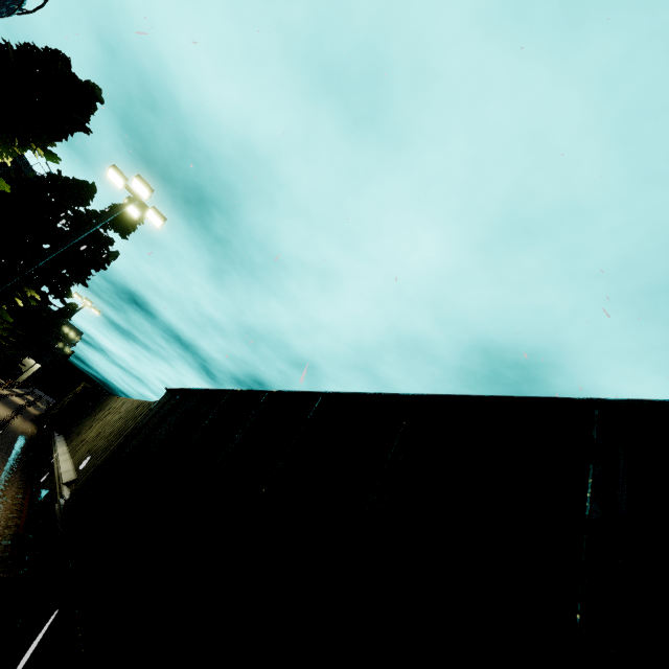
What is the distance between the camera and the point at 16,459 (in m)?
15.2

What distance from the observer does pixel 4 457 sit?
14430mm

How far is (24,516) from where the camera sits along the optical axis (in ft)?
30.7

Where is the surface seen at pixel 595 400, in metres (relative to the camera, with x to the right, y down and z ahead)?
(1.37, 0.35, 1.76)

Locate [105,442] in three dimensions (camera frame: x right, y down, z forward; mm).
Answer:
(-6538, 3083, 9531)

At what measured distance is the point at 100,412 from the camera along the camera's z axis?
13891mm

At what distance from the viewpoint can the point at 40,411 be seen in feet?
156

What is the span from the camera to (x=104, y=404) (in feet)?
49.6

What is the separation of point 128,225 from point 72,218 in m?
3.82

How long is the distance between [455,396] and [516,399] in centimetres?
41

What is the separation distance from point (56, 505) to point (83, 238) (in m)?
27.8

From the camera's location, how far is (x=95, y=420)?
43.1 feet

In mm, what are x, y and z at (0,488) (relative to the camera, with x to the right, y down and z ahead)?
(-10788, 4980, 10805)

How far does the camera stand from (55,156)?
9883mm

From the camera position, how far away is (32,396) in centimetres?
6994
